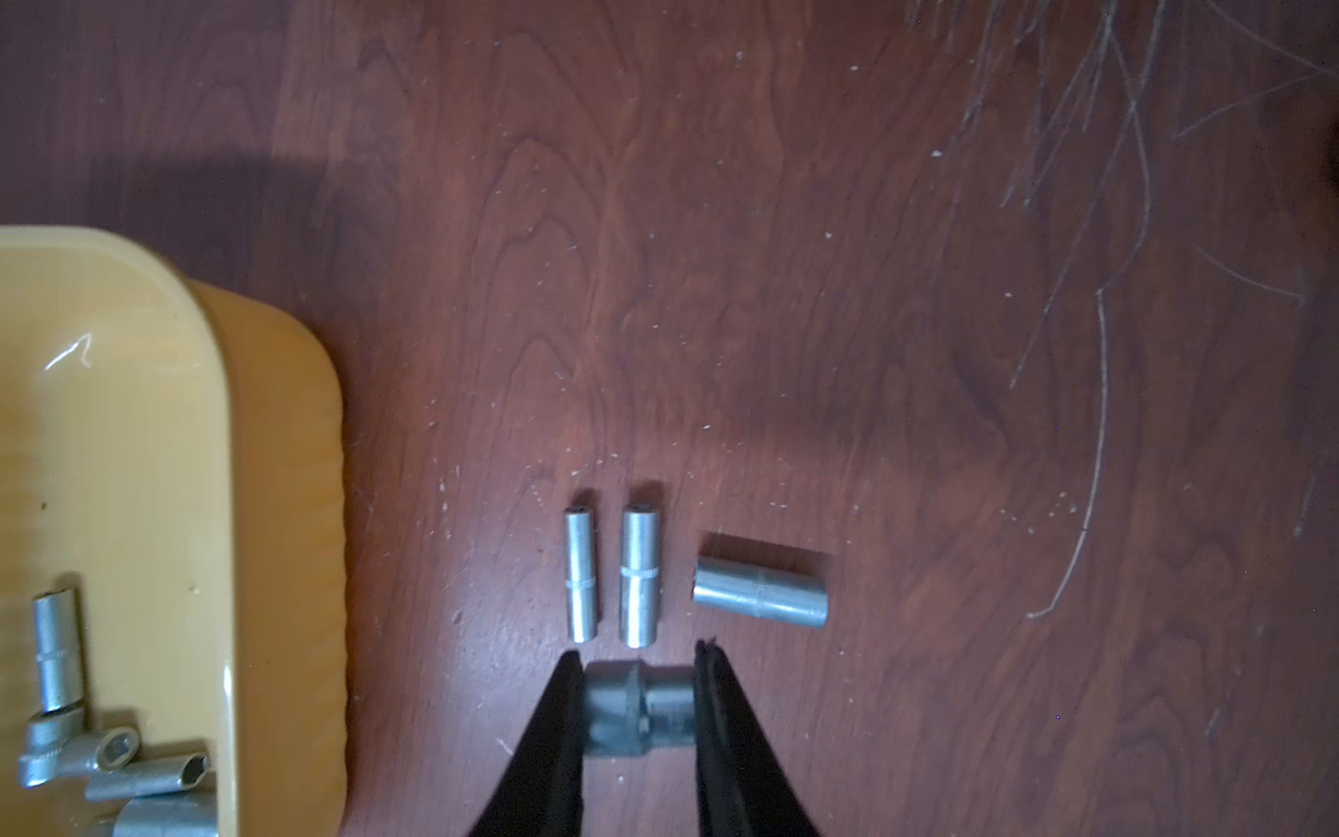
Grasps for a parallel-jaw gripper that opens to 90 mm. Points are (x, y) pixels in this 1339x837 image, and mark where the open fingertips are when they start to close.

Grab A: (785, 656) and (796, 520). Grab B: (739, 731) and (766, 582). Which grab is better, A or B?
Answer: A

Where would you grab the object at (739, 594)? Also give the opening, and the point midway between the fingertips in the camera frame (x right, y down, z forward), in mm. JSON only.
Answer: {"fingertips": [[748, 635], [764, 530]], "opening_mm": 38, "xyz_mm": [39, 60, 177]}

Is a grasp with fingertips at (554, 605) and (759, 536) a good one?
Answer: No

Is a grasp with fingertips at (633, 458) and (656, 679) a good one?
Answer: Yes

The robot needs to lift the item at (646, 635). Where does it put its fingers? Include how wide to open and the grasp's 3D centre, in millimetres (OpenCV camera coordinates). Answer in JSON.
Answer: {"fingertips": [[638, 662], [645, 476]], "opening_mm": 68, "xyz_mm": [-4, 56, 181]}

